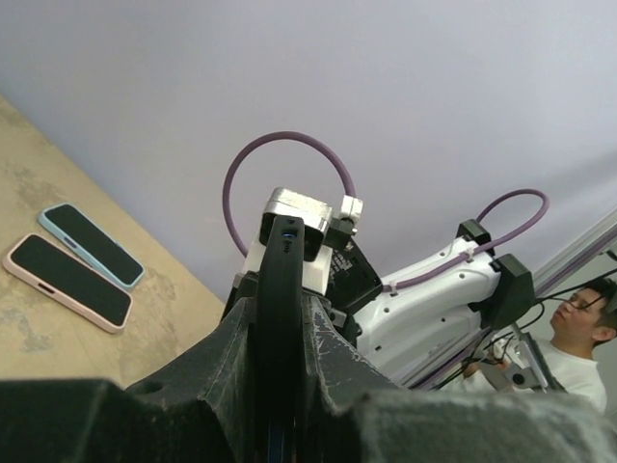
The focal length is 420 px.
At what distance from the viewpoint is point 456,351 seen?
29.99 inches

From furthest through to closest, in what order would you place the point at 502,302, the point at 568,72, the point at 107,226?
the point at 568,72 → the point at 107,226 → the point at 502,302

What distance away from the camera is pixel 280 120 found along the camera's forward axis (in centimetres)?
72.3

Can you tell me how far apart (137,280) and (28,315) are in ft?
0.583

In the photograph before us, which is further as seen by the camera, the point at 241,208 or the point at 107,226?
the point at 241,208

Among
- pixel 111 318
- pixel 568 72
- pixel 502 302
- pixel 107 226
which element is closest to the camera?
pixel 502 302

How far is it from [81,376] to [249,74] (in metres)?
0.521

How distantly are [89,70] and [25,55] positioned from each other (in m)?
0.113

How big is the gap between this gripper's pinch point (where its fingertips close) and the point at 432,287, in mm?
323

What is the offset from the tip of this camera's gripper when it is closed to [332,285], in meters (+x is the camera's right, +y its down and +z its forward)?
(0.029, 0.019, 0.200)

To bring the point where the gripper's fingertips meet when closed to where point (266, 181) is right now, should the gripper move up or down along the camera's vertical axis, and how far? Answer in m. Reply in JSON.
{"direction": "up", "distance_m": 0.116}

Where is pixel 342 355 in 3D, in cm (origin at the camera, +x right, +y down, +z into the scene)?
(0.7, 2.7, 9.0)

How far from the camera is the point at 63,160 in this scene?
689 mm

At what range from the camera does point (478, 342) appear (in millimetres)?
757

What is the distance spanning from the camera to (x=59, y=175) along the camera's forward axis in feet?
2.124

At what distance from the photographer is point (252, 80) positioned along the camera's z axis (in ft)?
2.318

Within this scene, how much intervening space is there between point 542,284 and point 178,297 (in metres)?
0.662

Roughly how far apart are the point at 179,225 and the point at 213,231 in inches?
2.53

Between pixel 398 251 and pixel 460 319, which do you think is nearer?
pixel 460 319

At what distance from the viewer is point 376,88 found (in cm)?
70.8

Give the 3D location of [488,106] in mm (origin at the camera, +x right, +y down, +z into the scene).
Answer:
(309, -215, 715)

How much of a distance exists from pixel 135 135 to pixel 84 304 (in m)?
0.364

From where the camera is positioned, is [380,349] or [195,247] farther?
[195,247]

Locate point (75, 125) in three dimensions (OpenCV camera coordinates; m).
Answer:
(-0.414, -0.188, 0.728)

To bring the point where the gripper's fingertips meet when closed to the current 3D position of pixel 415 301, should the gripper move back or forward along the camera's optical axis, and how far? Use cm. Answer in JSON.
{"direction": "forward", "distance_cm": 28.2}

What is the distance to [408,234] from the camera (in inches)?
30.49

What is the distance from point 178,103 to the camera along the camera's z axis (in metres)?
0.717
